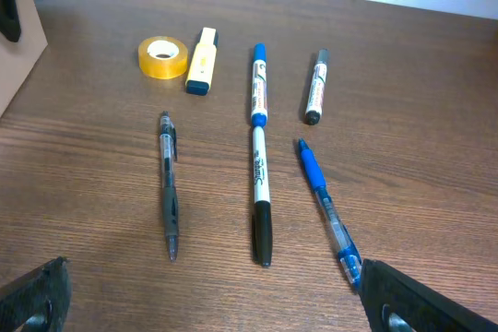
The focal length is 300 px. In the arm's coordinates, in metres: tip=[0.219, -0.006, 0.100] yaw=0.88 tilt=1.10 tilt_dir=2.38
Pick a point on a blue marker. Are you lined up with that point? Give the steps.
Blue marker: pixel (260, 78)
Where the gripper would land, going straight down: below the image
Gap right in the image: about 0.057 m
Gap up in the image: about 0.245 m
Image right, in the arm's axes = (cos(yaw), sin(yaw)) = (cos(0.88), sin(0.88)) = (0.637, 0.771)
Image up, in the arm's axes = (-sin(yaw), cos(yaw)) = (-0.771, 0.637)
Move = gap right * image right + gap up * image up = 0.057 * (0.637, 0.771) + 0.245 * (-0.771, 0.637) = (-0.153, 0.200) m
New position = tip + move = (0.219, -0.006) + (-0.153, 0.200) = (0.066, 0.194) m
Distance to move = sqrt((-0.153)^2 + 0.200^2) = 0.252 m
Lined up (within 0.02 m)? 0.252 >= 0.02, so no
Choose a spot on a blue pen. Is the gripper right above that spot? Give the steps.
Blue pen: pixel (348, 254)
Where the gripper would land, going straight down: below the image
Gap right in the image: about 0.109 m
Gap up in the image: about 0.054 m
Image right, in the arm's axes = (cos(yaw), sin(yaw)) = (cos(0.88), sin(0.88)) = (0.637, 0.771)
Image up, in the arm's axes = (-sin(yaw), cos(yaw)) = (-0.771, 0.637)
Move = gap right * image right + gap up * image up = 0.109 * (0.637, 0.771) + 0.054 * (-0.771, 0.637) = (0.028, 0.118) m
New position = tip + move = (0.219, -0.006) + (0.028, 0.118) = (0.247, 0.112) m
Distance to move = sqrt(0.028^2 + 0.118^2) = 0.121 m
Lined up (within 0.02 m)? 0.121 >= 0.02, so no
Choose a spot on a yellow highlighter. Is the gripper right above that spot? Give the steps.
Yellow highlighter: pixel (198, 82)
Where the gripper would land, going straight down: below the image
Gap right in the image: about -0.009 m
Gap up in the image: about 0.230 m
Image right, in the arm's axes = (cos(yaw), sin(yaw)) = (cos(0.88), sin(0.88)) = (0.637, 0.771)
Image up, in the arm's axes = (-sin(yaw), cos(yaw)) = (-0.771, 0.637)
Move = gap right * image right + gap up * image up = -0.009 * (0.637, 0.771) + 0.230 * (-0.771, 0.637) = (-0.183, 0.140) m
New position = tip + move = (0.219, -0.006) + (-0.183, 0.140) = (0.036, 0.134) m
Distance to move = sqrt((-0.183)^2 + 0.140^2) = 0.230 m
Lined up (within 0.02 m)? 0.230 >= 0.02, so no
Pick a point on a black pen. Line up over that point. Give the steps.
Black pen: pixel (168, 138)
Where the gripper would land, going straight down: below the image
Gap right in the image: about -0.032 m
Gap up in the image: about 0.154 m
Image right, in the arm's axes = (cos(yaw), sin(yaw)) = (cos(0.88), sin(0.88)) = (0.637, 0.771)
Image up, in the arm's axes = (-sin(yaw), cos(yaw)) = (-0.771, 0.637)
Move = gap right * image right + gap up * image up = -0.032 * (0.637, 0.771) + 0.154 * (-0.771, 0.637) = (-0.139, 0.073) m
New position = tip + move = (0.219, -0.006) + (-0.139, 0.073) = (0.080, 0.067) m
Distance to move = sqrt((-0.139)^2 + 0.073^2) = 0.157 m
Lined up before the move (within 0.02 m)? 0.157 >= 0.02, so no
